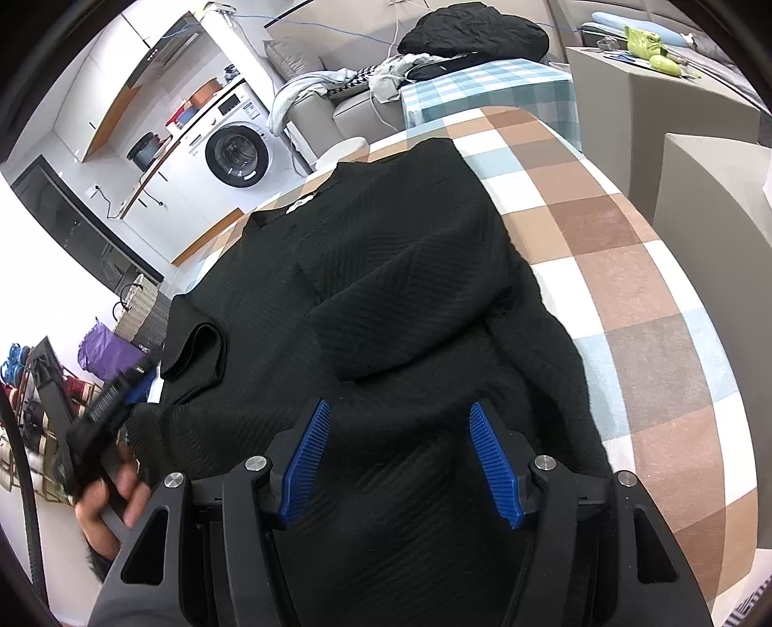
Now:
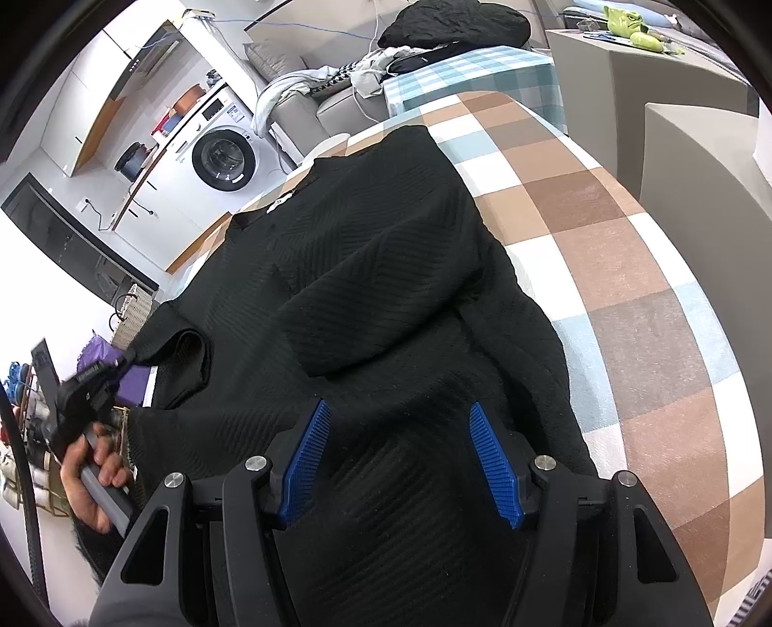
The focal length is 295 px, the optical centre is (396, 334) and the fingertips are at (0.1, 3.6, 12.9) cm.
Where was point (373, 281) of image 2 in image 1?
[407, 291]
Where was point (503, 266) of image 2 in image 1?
[530, 285]
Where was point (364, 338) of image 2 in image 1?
[397, 346]
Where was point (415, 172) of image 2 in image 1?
[442, 185]
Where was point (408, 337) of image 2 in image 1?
[440, 347]
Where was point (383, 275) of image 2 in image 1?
[417, 285]
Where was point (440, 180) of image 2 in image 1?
[469, 195]
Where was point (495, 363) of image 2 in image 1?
[522, 375]
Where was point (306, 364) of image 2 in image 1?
[338, 369]
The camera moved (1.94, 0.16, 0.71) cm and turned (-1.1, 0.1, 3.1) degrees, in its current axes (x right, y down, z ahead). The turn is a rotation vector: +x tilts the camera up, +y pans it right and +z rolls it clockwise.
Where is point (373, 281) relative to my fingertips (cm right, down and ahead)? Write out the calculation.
Same point in image 1: (407, 291)
Lens distortion: small
Without the rotation = (407, 291) rotated by (1.1, -0.1, -3.1) degrees = (404, 285)
Disparity in x = 404 - 373 = 31 px
Pixels from centre = 404 - 396 = 8 px
Depth = (focal length * move right - pixels from centre * move ahead) / disparity = (295 * 1.94 - 8 * 0.71) / 31 = (572.3 - 5.68) / 31 = 566.62 / 31 = 18.3 cm
Right of the camera = (x - centre x) * depth / focal length = (373 - 396) * 18.3 / 295 = -1.4 cm
Down from the camera = (y - centre y) * depth / focal length = (281 - 334) * 18.3 / 295 = -3.3 cm
Offset = (right, down, depth) - fingertips = (-1.4, -3.3, 18.3) - (0.1, 3.6, 12.9) = (-1.5, -6.9, 5.4) cm
Would the fingertips close on that exact spot? no
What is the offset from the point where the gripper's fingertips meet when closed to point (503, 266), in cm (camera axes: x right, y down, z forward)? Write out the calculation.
Same point in image 1: (530, 285)
Lens distortion: too large to triangulate
Estimated depth ≈ 16.5 cm
Right of the camera ≈ 6.4 cm
Down from the camera ≈ -4.1 cm
Offset = (right, down, depth) - fingertips = (6.4, -4.1, 16.5) - (0.1, 3.6, 12.9) = (6.3, -7.7, 3.6) cm
Would the fingertips close on that exact spot? no
